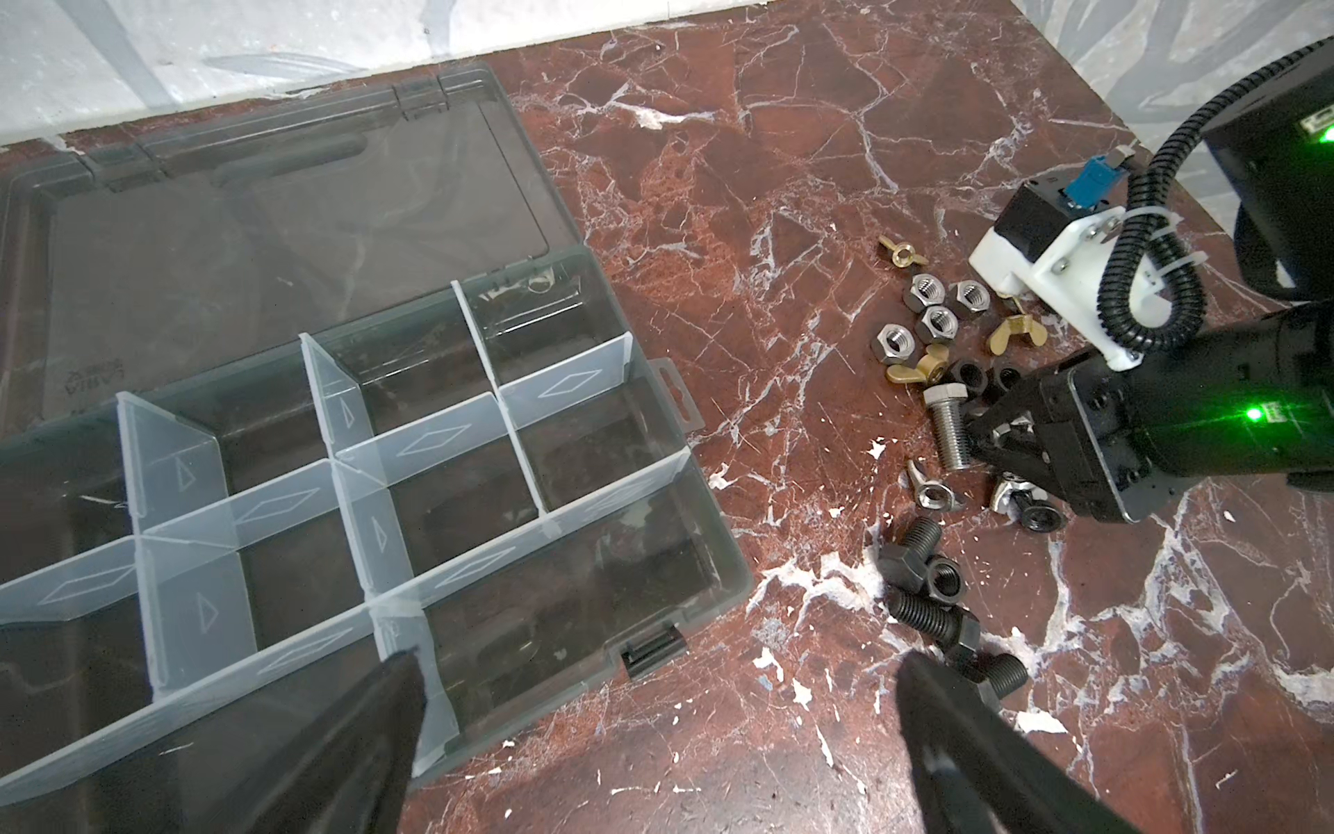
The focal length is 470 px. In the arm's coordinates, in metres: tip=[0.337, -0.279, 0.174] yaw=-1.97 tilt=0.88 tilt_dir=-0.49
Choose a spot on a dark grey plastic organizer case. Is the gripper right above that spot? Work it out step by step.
Dark grey plastic organizer case: pixel (340, 453)
Going straight down, the gripper lands at: (629, 658)
Error right in the picture ≈ -0.129 m
Error up in the picture ≈ 0.077 m
Picture right, in the arm's axes = (cos(yaw), sin(yaw)) = (cos(-1.97), sin(-1.97)) = (-0.389, -0.921)
Picture up, in the arm's axes = (-sin(yaw), cos(yaw)) = (0.921, -0.389)
Move = error right * picture right + error up * picture up = -0.129 * (-0.389, -0.921) + 0.077 * (0.921, -0.389) = (0.121, 0.089) m
New position = tip + move = (0.337, -0.279) + (0.121, 0.089) = (0.458, -0.190) m
Length of the move = sqrt(0.121^2 + 0.089^2) = 0.150 m
Lined up (within 0.02 m)? 0.150 >= 0.02, so no
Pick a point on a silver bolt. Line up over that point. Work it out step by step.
Silver bolt: pixel (942, 397)
Going straight down, the gripper lands at: (629, 658)
Error right in the picture ≈ 0.194 m
Error up in the picture ≈ 0.134 m
Picture right, in the arm's axes = (cos(yaw), sin(yaw)) = (cos(-1.97), sin(-1.97)) = (-0.389, -0.921)
Picture up, in the arm's axes = (-sin(yaw), cos(yaw)) = (0.921, -0.389)
Move = error right * picture right + error up * picture up = 0.194 * (-0.389, -0.921) + 0.134 * (0.921, -0.389) = (0.048, -0.231) m
New position = tip + move = (0.337, -0.279) + (0.048, -0.231) = (0.385, -0.510) m
Length of the move = sqrt(0.048^2 + (-0.231)^2) = 0.236 m
Already lined up (within 0.02 m)? 0.236 >= 0.02, so no
